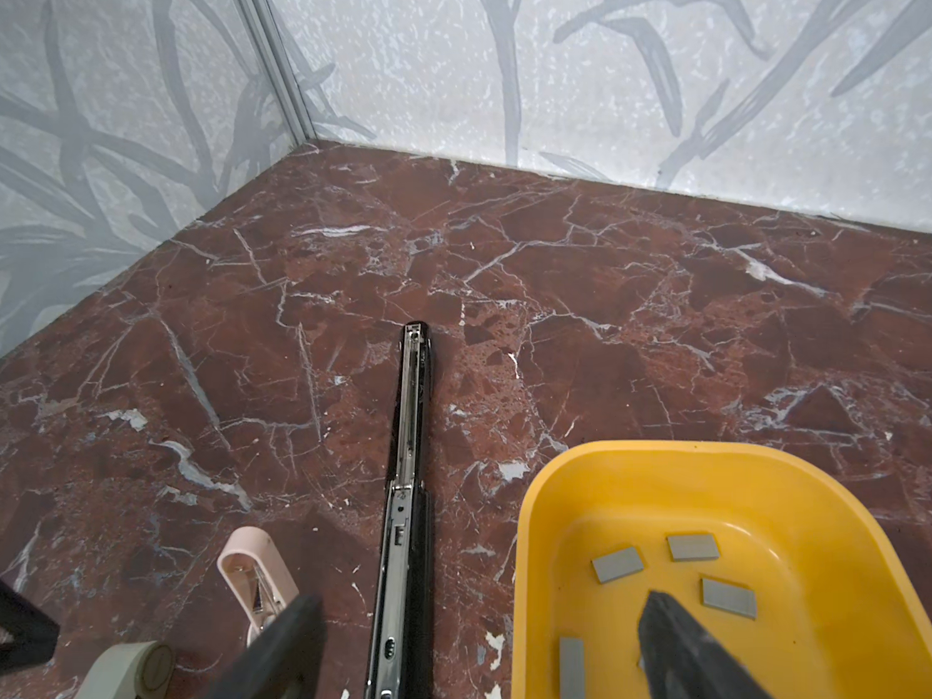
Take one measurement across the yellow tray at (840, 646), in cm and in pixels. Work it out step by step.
True size ≈ 16.5 cm
Edge pixels: (515, 591), (914, 591)
Size in the image = 914 - 515 = 399 px
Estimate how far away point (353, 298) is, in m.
0.44
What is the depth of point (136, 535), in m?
0.31
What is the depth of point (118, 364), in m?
0.42
